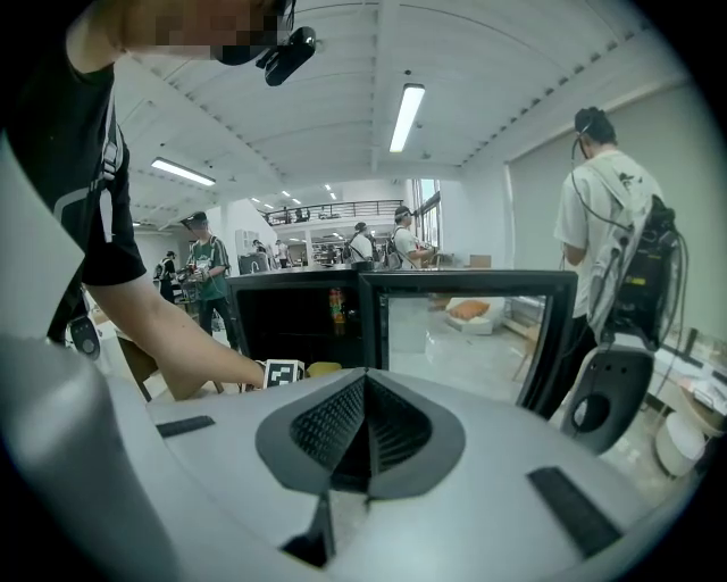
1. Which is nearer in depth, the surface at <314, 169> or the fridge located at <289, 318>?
fridge located at <289, 318>
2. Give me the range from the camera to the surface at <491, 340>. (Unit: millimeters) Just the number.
274
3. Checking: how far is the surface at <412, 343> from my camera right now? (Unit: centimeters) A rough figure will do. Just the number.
29
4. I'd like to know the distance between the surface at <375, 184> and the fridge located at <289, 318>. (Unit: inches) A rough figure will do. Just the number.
177
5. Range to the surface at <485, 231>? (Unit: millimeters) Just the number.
2662
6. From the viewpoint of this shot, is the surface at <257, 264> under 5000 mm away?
yep
